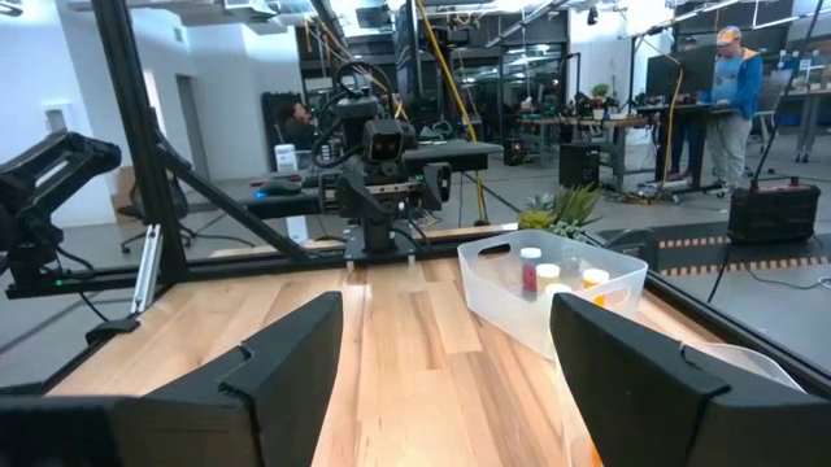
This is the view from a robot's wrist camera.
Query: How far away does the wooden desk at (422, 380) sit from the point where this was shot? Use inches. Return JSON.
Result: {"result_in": 16.3}
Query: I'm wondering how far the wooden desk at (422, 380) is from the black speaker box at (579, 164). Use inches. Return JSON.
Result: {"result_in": 190.5}
